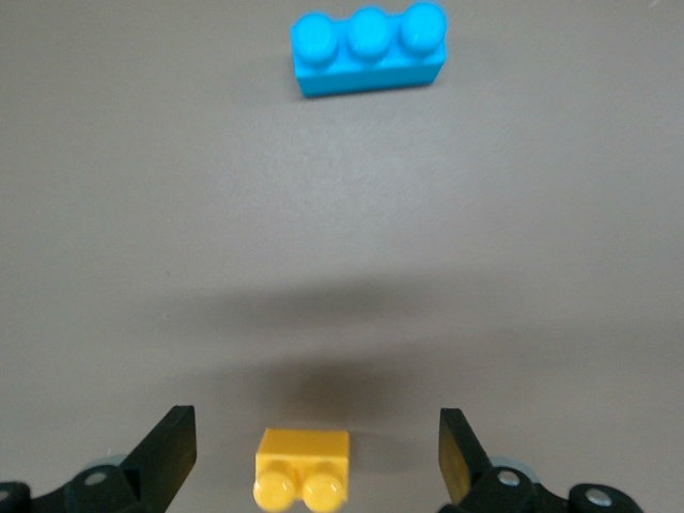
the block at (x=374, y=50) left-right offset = 0.027 m to the right.
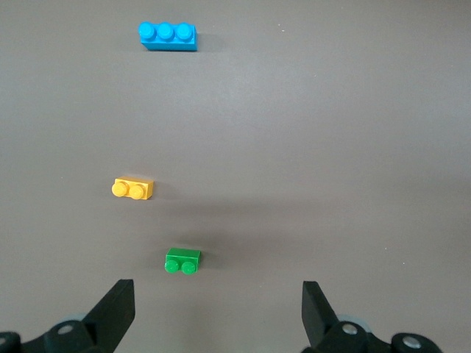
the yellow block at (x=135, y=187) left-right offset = 0.179 m to the left.
